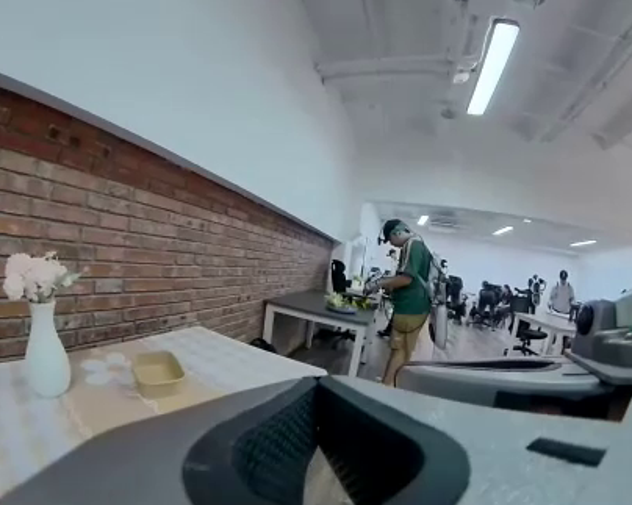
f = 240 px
Q1. Work out how far the surface at (432, 71) is from the camera's viewpoint. Tell me briefly.
A1. Close to 1.68 meters.

Q2. I'm wondering how far the surface at (496, 394) is from the surface at (305, 229). Tell me briefly.
A2. I'd say 2.40 meters.

Q3. Using depth, how far is the surface at (182, 277) from the surface at (512, 174)? Tell me briefly.
A3. It comes to 3.98 meters.

Q4. What's the distance from my viewpoint to the surface at (305, 229)? Tell me briefly.
A4. It's 2.45 meters away.

Q5. which is deeper the surface at (341, 361) or the surface at (182, 277)
Tell me briefly.
A5. The surface at (341, 361) lies farther out.

